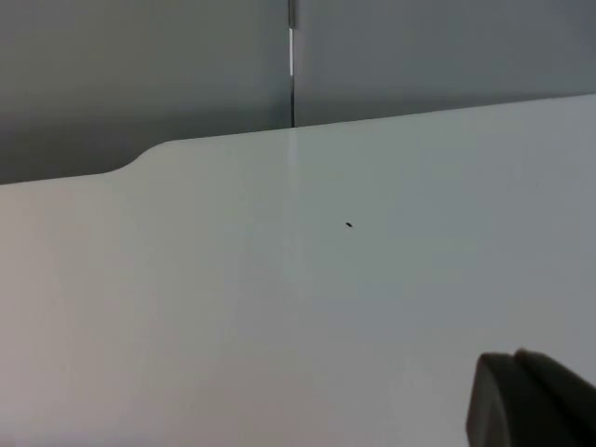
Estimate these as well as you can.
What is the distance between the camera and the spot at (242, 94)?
22.6 inches
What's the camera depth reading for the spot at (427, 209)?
19.7 inches
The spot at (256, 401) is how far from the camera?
16.2 inches
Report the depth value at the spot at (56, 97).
22.0 inches
